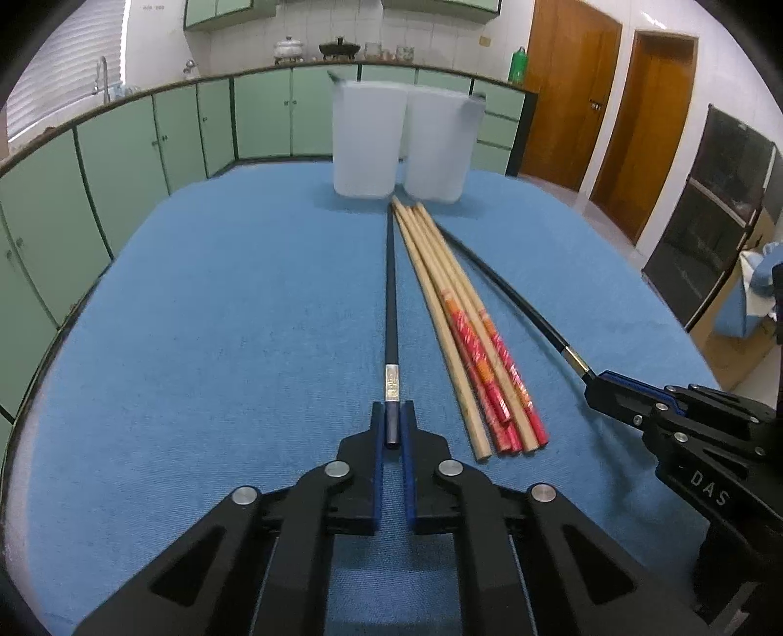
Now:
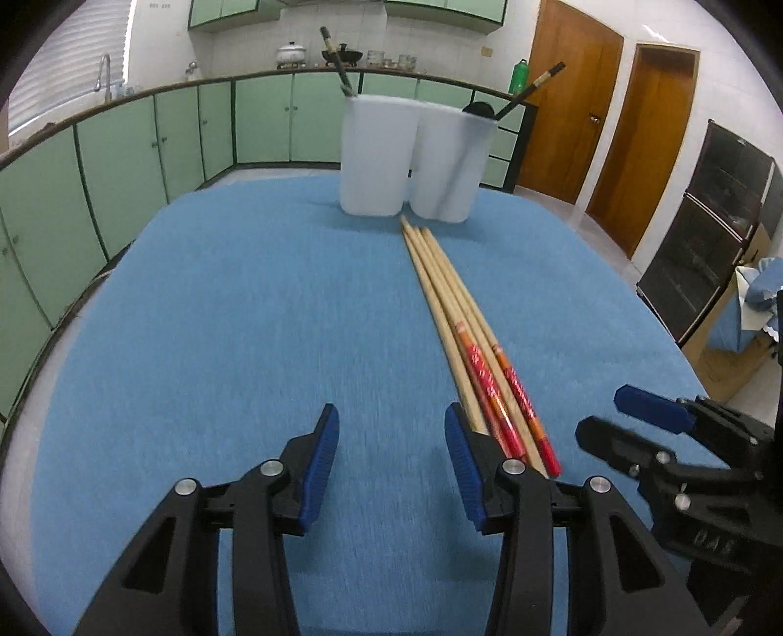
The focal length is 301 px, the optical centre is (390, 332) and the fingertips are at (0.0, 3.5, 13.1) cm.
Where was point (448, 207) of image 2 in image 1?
[440, 187]
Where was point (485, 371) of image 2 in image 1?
[470, 336]
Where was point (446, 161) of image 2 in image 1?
[436, 143]
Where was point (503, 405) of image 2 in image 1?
[490, 371]
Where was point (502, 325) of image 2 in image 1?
[492, 294]
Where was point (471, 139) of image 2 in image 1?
[460, 121]
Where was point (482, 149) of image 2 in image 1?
[471, 130]
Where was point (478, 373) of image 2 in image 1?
[464, 339]
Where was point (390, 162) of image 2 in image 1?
[380, 145]
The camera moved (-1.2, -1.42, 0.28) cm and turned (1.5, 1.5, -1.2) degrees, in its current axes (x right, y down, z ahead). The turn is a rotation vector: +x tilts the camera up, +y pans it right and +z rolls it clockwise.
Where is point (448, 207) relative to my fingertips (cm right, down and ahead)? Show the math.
In image 1: (440, 187)
Lens distortion: too large to triangulate
Estimated depth ~ 28.9 cm
Right of the camera ~ 6.0 cm
Down from the camera ~ -13.0 cm
From the fingertips = (right, down, depth) - fingertips = (6.0, -13.0, 28.9) - (0.0, 3.5, 13.1) = (6.0, -16.5, 15.8) cm
Between the fingers? no
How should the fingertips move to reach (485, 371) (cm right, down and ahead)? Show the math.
In image 1: (470, 336)
Lens distortion: small
Without the rotation = (470, 336) rotated by (-1.5, -1.5, 1.2) degrees = (461, 345)
Disparity in y = 345 - 371 = -26 px
Pixels from centre = 345 - 332 = 13 px
Depth = (focal length * move down - pixels from centre * move ahead) / disparity = (301 * (-1.42) - 13 * 0.28) / (-26) = (-427.42 - 3.64) / (-26) = -431.06 / (-26) = 16.6 cm
Right of the camera ~ 5.5 cm
Down from the camera ~ 2.2 cm
From the fingertips = (right, down, depth) - fingertips = (5.5, 2.2, 16.6) - (0.0, 3.5, 13.1) = (5.5, -1.3, 3.5) cm
Between the fingers? no
